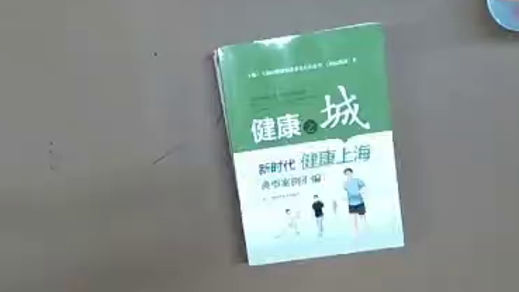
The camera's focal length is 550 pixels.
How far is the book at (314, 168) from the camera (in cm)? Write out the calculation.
True size ≈ 23.9 cm
Opposite edges: (298, 35), (326, 255)
Apparent size = √((326 − 298)² + (255 − 35)²) = 222 px
Depth = focal length × true size / apparent size = 550 × 23.9 / 222 = 59.2 cm
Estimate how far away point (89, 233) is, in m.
0.637
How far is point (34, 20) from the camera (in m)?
0.600
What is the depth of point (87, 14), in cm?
60.0
